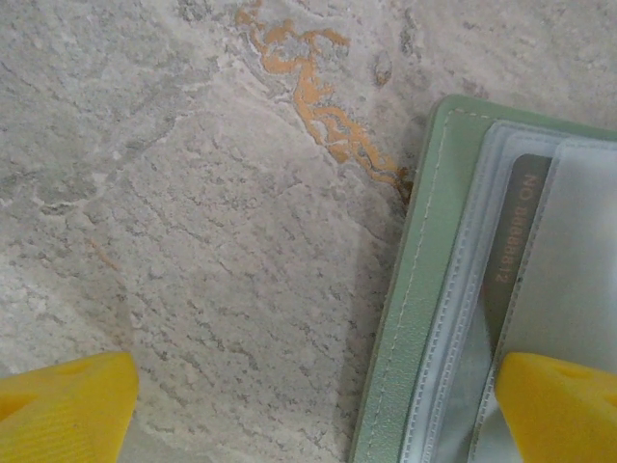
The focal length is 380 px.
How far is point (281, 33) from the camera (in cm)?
9.1
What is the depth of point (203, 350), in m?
0.099
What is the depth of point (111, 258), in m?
0.096
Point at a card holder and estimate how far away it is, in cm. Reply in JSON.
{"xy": [562, 311], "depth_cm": 9.4}
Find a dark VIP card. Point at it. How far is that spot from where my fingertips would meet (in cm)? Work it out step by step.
Where the fingertips would meet: at (318, 374), depth ≈ 9.3 cm
Dark VIP card: at (530, 169), depth ≈ 8.9 cm
Forward = object depth - fingertip depth = 8.9 - 9.3 = -0.4 cm
Right of the fingertips ≈ 5.0 cm
Down from the fingertips ≈ -5.0 cm
Distance = √(forward² + right² + down²) = √((-0.4)² + 5.0² + (-5.0)²) = 7.1 cm
